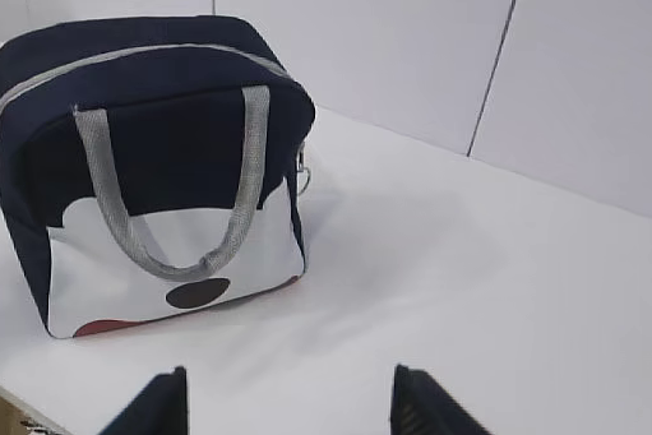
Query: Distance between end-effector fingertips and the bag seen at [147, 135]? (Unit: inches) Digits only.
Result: 12.7
